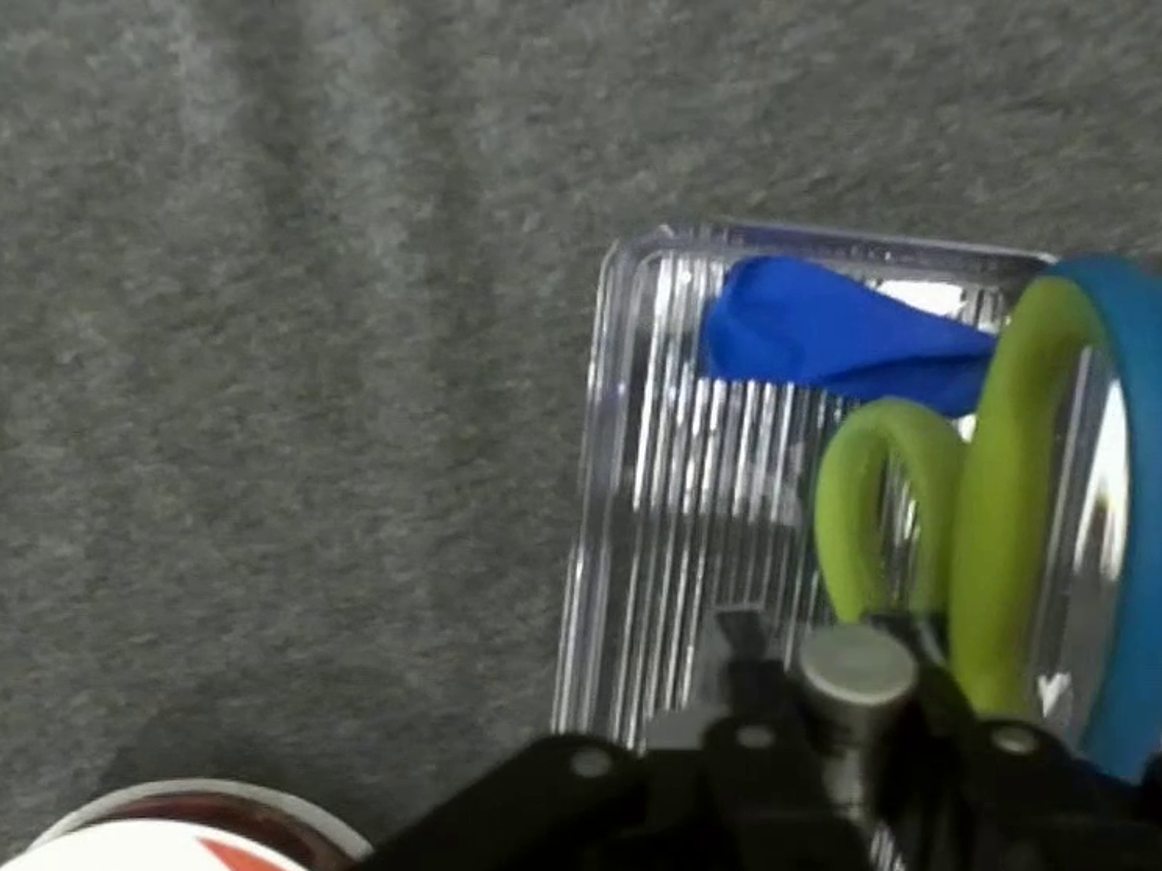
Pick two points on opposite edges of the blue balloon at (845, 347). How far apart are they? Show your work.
True size ≈ 2.2 cm
Edge pixels: (837, 397), (857, 282)
Apparent size = √((857 − 837)² + (397 − 282)²) = 117 px
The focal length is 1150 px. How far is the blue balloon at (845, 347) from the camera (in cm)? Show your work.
Depth = focal length × true size ÷ apparent size = 1150 × 2.2 ÷ 117 = 21.6 cm
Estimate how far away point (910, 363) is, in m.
0.22
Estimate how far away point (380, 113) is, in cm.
22.0
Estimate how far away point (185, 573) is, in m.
0.23
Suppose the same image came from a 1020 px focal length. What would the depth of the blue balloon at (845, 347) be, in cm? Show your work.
Depth = focal length × true size ÷ apparent size = 1020 × 2.2 ÷ 117 = 19.2 cm
